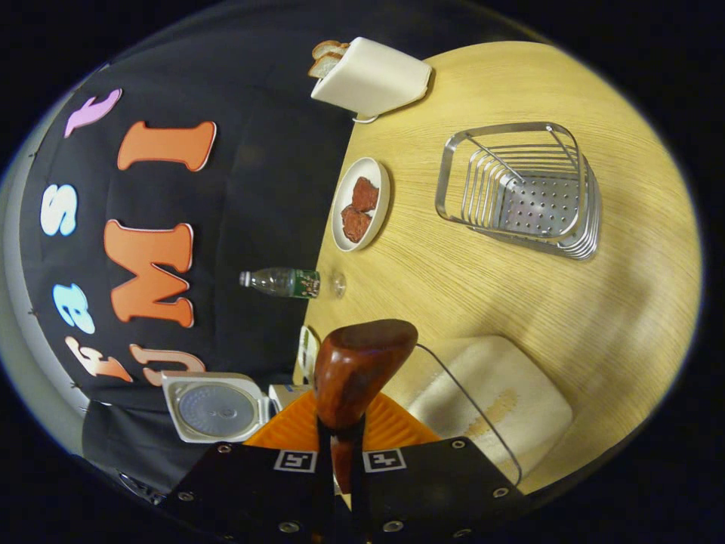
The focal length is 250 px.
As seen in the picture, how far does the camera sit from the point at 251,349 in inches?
28.29

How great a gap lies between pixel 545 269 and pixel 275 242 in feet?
2.044

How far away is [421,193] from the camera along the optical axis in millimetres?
333

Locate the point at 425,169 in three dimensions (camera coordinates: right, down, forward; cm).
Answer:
(9.7, -17.2, 32.5)

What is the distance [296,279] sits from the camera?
1.473 ft

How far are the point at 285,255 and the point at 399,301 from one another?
416 mm

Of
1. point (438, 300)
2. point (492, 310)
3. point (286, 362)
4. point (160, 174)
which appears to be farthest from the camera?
point (286, 362)

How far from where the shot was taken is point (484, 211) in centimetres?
23.6

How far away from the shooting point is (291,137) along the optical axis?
1.750 feet

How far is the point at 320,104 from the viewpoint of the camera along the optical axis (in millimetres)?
519

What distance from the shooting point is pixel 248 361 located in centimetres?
72.6

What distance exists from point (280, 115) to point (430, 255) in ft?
1.856

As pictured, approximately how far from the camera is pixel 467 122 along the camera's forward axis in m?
0.245

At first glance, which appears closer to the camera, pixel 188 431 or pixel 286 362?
pixel 188 431

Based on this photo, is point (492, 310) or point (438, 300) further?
point (438, 300)

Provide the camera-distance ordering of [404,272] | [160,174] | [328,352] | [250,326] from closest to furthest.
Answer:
[328,352]
[404,272]
[160,174]
[250,326]

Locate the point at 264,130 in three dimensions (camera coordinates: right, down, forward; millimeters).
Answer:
(-242, -424, 494)

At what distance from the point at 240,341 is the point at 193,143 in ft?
2.290

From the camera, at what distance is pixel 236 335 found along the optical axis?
2.243ft

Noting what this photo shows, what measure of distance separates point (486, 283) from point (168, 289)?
75.4 centimetres

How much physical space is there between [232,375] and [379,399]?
442mm

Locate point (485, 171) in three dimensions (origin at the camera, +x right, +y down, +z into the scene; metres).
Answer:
(0.144, -0.130, 0.232)

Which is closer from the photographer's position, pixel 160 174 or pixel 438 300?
pixel 438 300
